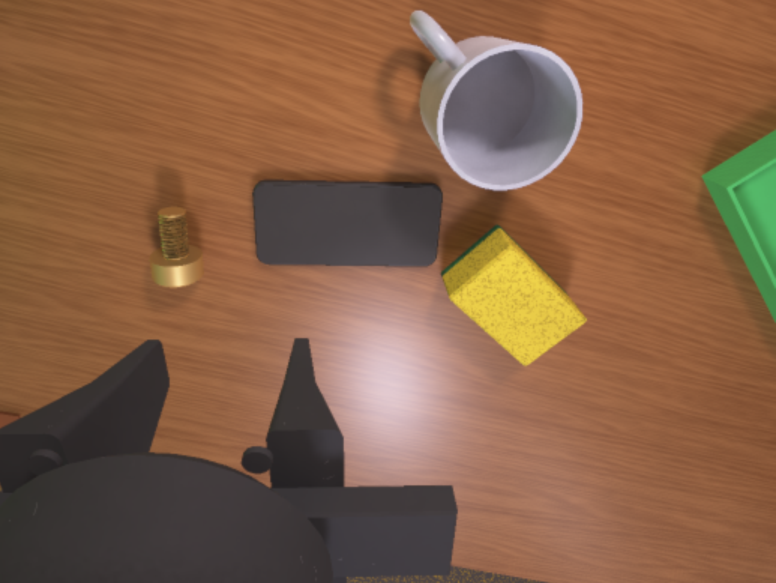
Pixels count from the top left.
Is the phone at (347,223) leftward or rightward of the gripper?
right
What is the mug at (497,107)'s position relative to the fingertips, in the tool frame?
13.8 cm to the right, 1.7 cm up and 25.1 cm forward
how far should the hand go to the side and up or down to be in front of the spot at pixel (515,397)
18.7 cm to the right and 25.0 cm down
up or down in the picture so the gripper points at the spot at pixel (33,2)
up
